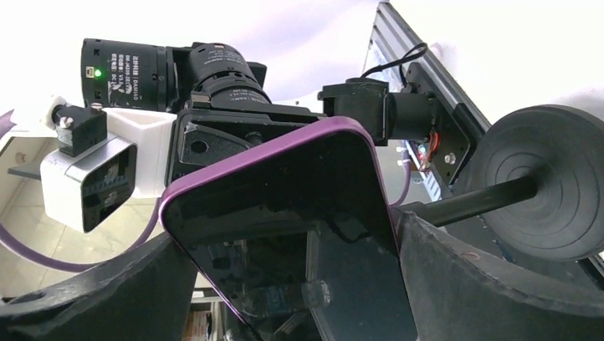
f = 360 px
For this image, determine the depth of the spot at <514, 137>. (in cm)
It's roughly 29.1 cm from the lens.
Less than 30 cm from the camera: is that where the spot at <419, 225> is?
yep
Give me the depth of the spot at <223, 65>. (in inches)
Close to 10.4 in.
